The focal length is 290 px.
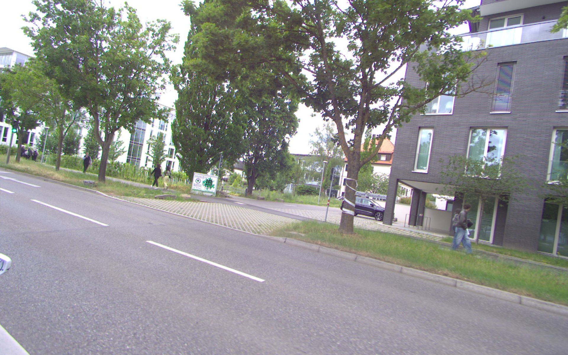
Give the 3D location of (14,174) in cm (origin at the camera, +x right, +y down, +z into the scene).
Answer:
(-1610, -63, 1732)

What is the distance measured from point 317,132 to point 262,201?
115 feet

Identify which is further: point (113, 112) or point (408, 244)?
point (113, 112)

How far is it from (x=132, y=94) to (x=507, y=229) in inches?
911

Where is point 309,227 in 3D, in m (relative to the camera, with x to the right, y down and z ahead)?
(0.86, 1.46, 10.46)

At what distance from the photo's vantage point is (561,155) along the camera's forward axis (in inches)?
565

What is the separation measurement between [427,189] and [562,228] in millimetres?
8594

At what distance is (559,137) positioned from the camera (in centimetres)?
1447

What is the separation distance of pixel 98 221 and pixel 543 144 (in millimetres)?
19165

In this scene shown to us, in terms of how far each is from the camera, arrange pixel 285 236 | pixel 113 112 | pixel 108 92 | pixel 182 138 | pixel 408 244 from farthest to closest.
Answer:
pixel 182 138
pixel 113 112
pixel 108 92
pixel 408 244
pixel 285 236

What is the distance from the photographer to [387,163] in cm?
6029

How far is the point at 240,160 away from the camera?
28299mm

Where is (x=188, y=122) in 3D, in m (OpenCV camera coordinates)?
(-8.18, -5.14, 24.68)

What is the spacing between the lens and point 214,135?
22.0 metres

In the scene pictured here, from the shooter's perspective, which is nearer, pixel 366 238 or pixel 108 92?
pixel 366 238

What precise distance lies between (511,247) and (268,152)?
18.7 m

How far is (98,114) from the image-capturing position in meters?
18.4

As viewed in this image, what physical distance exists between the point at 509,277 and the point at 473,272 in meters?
1.29

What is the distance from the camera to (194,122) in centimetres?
2182

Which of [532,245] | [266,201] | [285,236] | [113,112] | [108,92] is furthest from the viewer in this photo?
[266,201]

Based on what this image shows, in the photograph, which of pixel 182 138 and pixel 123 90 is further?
pixel 182 138

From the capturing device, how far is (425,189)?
75.4 ft

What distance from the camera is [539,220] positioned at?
14.3 m
